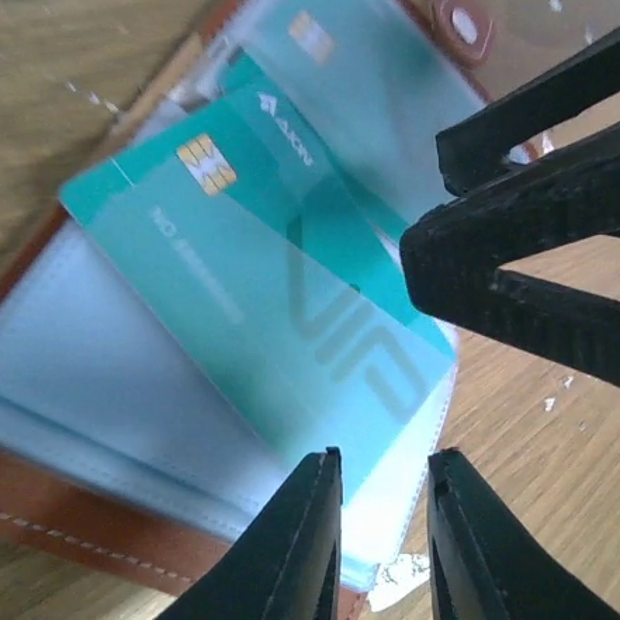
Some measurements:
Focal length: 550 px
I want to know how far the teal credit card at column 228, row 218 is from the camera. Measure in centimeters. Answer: 11.4
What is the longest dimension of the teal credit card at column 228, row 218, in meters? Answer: 0.085
